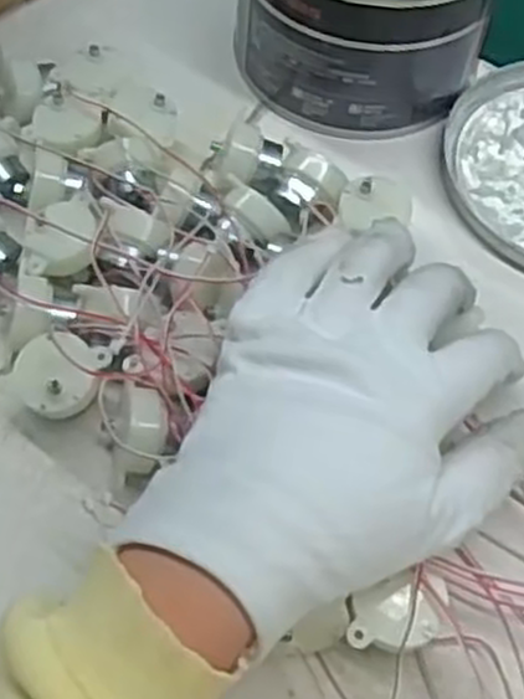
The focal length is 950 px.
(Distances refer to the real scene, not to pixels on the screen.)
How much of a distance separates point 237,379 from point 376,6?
0.200 m

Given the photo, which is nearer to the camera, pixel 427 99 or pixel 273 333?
pixel 273 333

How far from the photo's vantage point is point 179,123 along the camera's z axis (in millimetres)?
448

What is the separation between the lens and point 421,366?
0.339 metres

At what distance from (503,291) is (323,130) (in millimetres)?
121

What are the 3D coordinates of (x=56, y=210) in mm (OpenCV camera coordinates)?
(-90, -61, 405)

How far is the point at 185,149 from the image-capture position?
1.478ft

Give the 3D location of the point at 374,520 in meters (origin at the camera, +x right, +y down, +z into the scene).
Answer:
(0.035, 0.052, 0.310)

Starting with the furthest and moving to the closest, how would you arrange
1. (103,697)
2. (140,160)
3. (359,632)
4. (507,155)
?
(507,155), (140,160), (359,632), (103,697)

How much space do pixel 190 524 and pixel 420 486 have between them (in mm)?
78

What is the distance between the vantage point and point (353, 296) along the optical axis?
0.351 metres

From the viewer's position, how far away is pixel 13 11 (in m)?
0.495

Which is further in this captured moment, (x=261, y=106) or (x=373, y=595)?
(x=261, y=106)

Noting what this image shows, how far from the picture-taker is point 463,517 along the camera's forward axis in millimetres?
331

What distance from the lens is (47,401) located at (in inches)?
14.35

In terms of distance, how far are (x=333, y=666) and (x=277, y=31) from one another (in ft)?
0.898

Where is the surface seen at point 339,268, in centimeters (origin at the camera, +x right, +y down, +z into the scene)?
(2.9, -3.1, 35.8)

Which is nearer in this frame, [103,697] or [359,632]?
[103,697]

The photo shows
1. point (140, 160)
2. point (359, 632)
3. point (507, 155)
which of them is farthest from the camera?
point (507, 155)

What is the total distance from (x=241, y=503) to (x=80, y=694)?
6.9cm

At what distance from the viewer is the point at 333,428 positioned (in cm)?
31.6

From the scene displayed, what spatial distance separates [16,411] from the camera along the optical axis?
0.386m

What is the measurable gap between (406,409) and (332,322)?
41mm
